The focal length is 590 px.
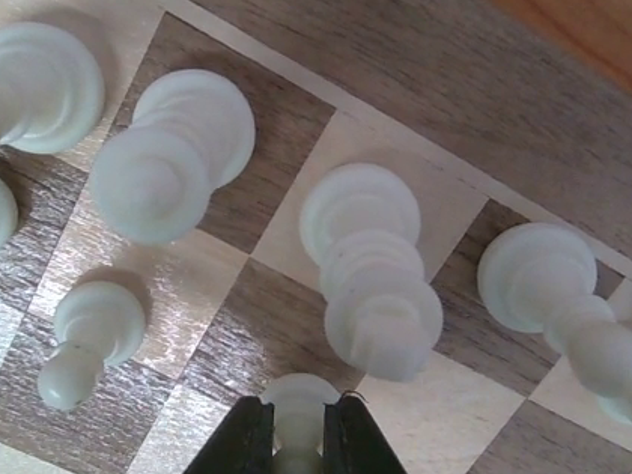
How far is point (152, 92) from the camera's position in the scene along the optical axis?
0.087 m

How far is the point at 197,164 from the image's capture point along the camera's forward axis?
0.196 feet

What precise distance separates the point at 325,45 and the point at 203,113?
2.3 centimetres

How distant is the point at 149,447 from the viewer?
0.385ft

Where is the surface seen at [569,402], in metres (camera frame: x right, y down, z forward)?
(0.050, 0.033, 0.118)

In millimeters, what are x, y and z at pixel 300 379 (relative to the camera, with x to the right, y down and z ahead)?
(-3, 26, 107)

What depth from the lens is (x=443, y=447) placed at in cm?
12.0

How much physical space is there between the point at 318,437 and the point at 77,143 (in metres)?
0.062

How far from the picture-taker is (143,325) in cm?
10.6

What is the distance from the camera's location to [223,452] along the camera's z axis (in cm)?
7.3

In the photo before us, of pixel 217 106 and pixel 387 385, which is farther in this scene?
pixel 387 385

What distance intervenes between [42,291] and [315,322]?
0.163 ft

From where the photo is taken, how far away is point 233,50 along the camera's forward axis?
9.2 cm

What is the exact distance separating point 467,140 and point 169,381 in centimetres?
7.0

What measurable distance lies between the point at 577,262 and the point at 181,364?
0.072 metres

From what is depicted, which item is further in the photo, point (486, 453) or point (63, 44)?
point (486, 453)

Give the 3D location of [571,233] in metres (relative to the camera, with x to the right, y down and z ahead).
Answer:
(0.043, -0.001, 0.100)

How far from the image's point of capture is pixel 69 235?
10.1cm

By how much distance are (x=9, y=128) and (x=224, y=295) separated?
0.048 m

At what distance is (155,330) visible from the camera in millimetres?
108
